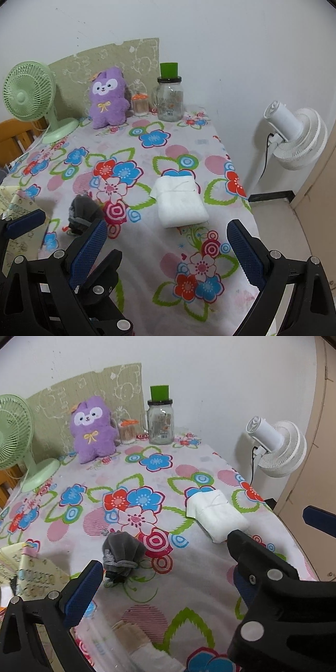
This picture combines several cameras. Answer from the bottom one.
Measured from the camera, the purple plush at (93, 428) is thirty-eight centimetres away.
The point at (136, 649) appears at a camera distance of eleven centimetres.
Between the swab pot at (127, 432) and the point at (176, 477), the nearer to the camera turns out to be the point at (176, 477).
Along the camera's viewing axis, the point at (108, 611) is fifteen centimetres out.
